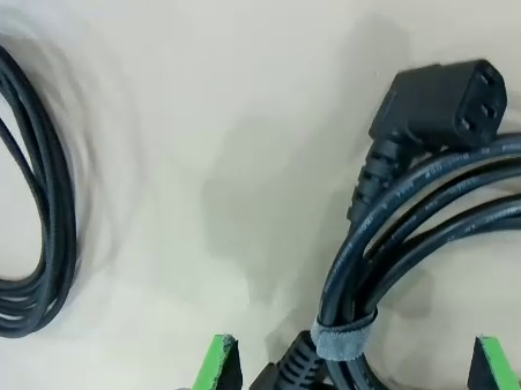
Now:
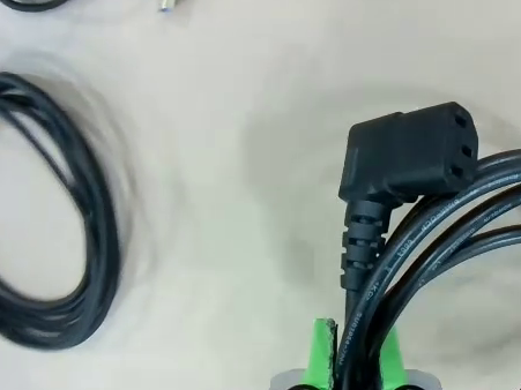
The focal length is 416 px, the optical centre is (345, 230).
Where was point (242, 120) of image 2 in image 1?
[214, 83]
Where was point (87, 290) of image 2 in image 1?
[44, 272]
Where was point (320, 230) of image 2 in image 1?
[301, 217]
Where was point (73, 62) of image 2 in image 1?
[37, 18]
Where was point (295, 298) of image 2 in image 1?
[269, 295]
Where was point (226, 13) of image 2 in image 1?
out of view
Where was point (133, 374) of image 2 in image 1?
[95, 365]
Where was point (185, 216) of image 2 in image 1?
[147, 193]
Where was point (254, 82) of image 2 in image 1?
[231, 38]
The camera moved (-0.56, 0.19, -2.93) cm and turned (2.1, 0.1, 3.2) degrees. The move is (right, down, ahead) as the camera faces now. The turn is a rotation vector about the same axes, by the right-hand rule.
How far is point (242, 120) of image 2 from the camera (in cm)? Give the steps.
Same point in image 1: (214, 83)
Lens distortion: too large to triangulate
Depth ~ 16.3 cm
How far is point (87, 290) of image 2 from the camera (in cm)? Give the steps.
Same point in image 1: (44, 272)
Lens distortion: too large to triangulate
Depth ~ 18.6 cm
